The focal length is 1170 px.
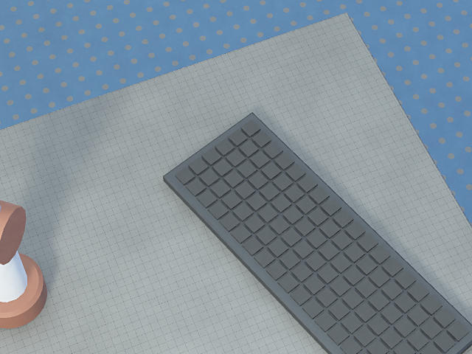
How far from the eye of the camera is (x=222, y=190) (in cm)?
127.6

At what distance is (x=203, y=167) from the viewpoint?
1.291 metres

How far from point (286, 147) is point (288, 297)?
0.602 ft

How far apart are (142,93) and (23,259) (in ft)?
0.851

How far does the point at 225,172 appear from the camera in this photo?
1288 mm

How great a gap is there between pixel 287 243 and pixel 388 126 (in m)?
0.197

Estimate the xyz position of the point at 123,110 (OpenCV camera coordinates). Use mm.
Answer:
(-130, -76, 1351)

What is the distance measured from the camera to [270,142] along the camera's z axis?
131.0 cm

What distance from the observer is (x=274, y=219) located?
4.135 ft

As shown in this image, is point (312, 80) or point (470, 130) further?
point (470, 130)

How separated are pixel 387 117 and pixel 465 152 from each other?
899 millimetres

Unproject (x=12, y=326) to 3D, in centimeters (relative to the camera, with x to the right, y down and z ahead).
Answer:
(-23.0, 15.4, 120.7)

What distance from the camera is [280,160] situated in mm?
1294

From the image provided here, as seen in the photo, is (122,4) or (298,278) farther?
(122,4)

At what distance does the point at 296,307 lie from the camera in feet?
3.961

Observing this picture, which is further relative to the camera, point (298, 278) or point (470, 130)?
point (470, 130)

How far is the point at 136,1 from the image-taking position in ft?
7.856

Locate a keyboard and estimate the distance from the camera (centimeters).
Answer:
[313, 248], 124.2 centimeters
